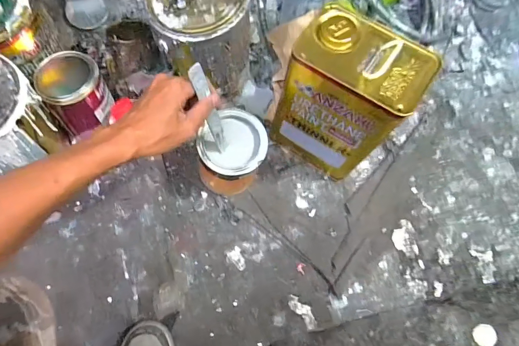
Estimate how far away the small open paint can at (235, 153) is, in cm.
60.7
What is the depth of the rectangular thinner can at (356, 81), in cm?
55.6
